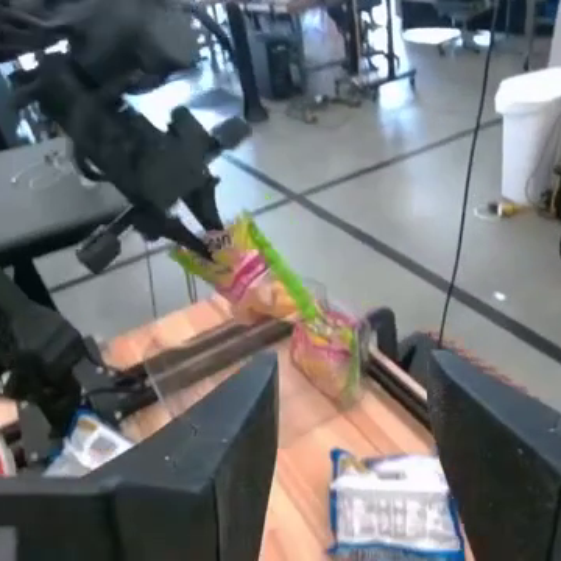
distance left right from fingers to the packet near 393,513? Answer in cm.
6.9 to the right
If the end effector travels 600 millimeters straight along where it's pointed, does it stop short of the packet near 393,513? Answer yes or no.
No
